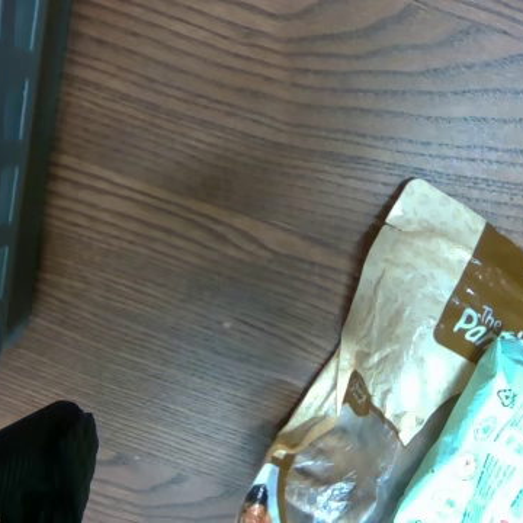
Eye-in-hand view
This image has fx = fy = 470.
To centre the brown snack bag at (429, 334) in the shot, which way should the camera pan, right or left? Right
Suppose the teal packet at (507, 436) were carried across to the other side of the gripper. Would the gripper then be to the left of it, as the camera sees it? No
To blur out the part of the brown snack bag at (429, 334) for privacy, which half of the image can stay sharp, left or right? Left
